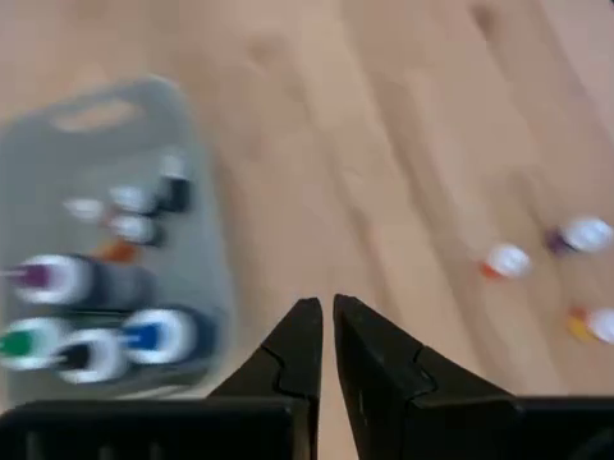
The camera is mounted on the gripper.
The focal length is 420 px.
pixel 608,68 camera range (millimetres):
308
pixel 480,283 depth from viewpoint (millimetres):
287
range to pixel 289,357 (millimetres):
71
